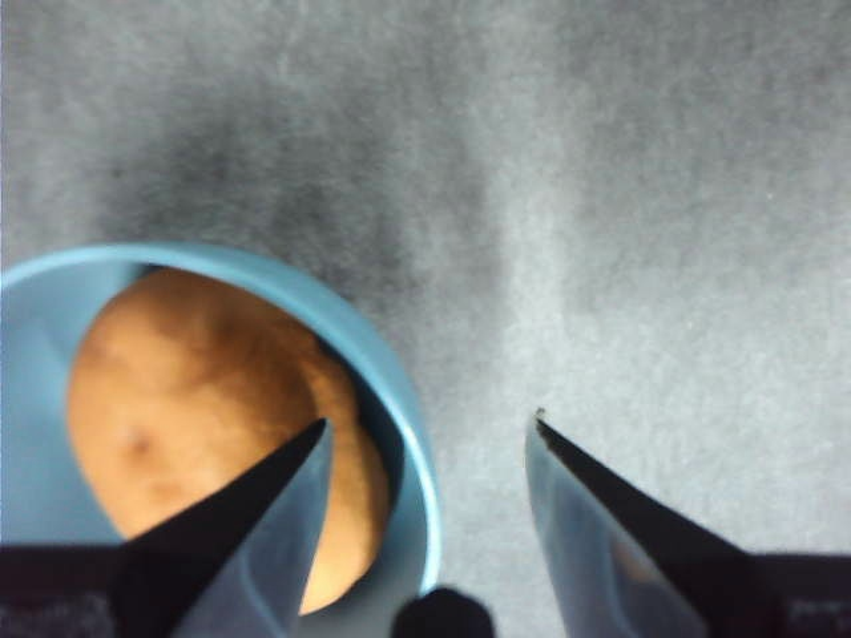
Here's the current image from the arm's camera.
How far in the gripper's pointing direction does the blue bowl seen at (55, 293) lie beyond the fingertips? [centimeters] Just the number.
0.6

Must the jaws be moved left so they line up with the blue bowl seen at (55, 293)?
yes

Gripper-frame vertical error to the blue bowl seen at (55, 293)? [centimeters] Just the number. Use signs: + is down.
-3.1

